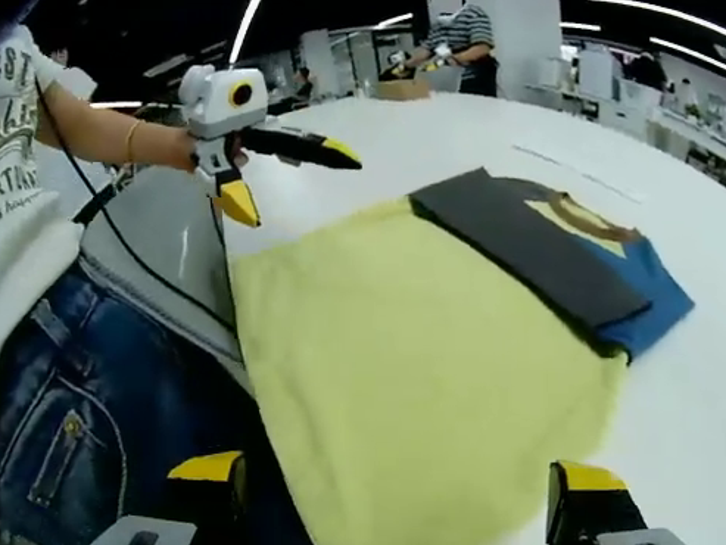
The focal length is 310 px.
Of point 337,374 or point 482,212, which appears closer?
point 337,374

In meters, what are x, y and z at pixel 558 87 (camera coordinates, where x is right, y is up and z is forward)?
(1.544, 1.632, 1.899)

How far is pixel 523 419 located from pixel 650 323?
15.2cm

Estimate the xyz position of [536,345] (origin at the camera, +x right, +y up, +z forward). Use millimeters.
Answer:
(128, -51, 201)

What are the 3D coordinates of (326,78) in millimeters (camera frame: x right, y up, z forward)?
(-720, 3469, 4774)

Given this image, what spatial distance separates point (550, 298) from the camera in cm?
23.0

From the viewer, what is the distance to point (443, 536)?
116 mm

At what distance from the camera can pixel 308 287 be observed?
304 millimetres

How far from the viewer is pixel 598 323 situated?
19.1cm

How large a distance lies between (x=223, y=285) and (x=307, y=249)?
11.1 cm

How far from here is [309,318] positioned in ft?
0.883

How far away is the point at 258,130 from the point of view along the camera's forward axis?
0.287 m

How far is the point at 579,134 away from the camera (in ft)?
2.169

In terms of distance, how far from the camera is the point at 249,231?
43.7 centimetres

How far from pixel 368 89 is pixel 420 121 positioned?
0.893 m

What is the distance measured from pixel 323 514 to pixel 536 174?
1.745 feet

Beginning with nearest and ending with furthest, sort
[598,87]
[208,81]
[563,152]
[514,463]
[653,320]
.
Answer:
[514,463] → [653,320] → [208,81] → [563,152] → [598,87]

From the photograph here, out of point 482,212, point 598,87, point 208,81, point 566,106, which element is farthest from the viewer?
point 566,106

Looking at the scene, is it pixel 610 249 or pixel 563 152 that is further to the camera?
pixel 563 152

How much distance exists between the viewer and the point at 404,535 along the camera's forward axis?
0.122 metres

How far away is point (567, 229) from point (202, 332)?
0.392 meters

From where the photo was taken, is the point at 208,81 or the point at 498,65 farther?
the point at 498,65

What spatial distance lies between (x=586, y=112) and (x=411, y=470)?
3.051 m
